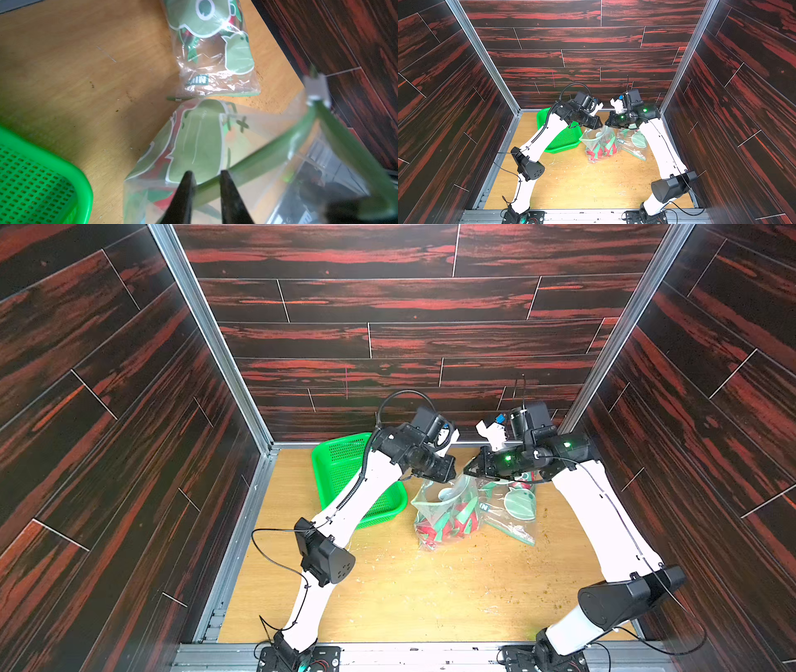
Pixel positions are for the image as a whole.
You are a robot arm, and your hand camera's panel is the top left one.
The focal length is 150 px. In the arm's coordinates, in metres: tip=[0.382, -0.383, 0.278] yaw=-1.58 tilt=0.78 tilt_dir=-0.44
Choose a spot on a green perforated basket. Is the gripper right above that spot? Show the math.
Green perforated basket: at (29, 178)
Spot straight below the gripper: (159, 143)
Error right in the image ≈ -0.205 m
Error up in the image ≈ -0.042 m
Image right, in the arm's axes = (cos(yaw), sin(yaw)) = (cos(-1.58), sin(-1.58)) = (-0.009, -1.000)
Image up, in the arm's axes = (-sin(yaw), cos(yaw)) = (1.000, -0.009)
Move = error right × image right + error up × image up = -0.205 × (-0.009, -1.000) + (-0.042) × (1.000, -0.009) = (-0.040, 0.205) m
Goal = tip + move = (0.382, -0.383) + (-0.040, 0.205) = (0.342, -0.178) m
Distance to move = √((-0.040)² + 0.205²) = 0.209 m
Lined up (within 0.02 m)? 0.209 ≥ 0.02, so no
